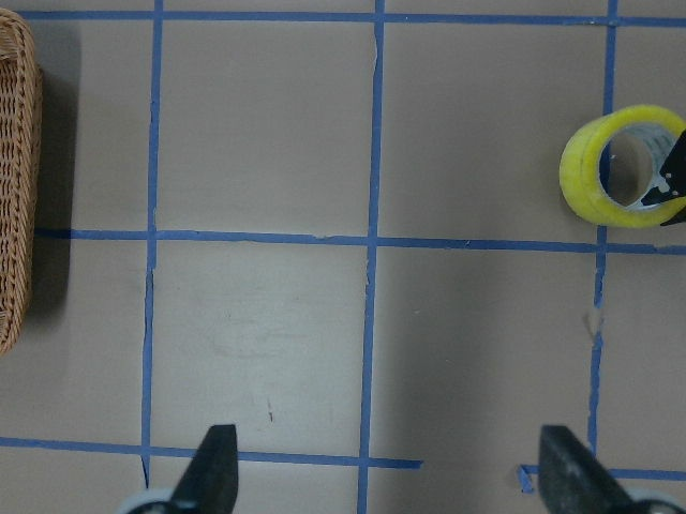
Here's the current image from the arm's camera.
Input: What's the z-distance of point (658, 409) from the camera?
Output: Point (658, 409) has a depth from the camera of 0.523 m.
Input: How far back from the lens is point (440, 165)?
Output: The depth of point (440, 165) is 0.518 m.
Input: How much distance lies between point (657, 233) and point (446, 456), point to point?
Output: The estimated distance from point (446, 456) to point (657, 233) is 0.319 m.
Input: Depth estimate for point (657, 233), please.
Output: Relative to the camera, point (657, 233) sits at a depth of 0.511 m.
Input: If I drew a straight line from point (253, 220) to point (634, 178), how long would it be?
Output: Taking depth into account, point (253, 220) and point (634, 178) are 0.394 m apart.
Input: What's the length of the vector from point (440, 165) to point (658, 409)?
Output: The actual distance between point (440, 165) and point (658, 409) is close to 0.343 m.
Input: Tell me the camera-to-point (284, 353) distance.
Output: The z-distance from the camera to point (284, 353) is 0.536 m.
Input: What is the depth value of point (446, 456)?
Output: The depth of point (446, 456) is 0.535 m.
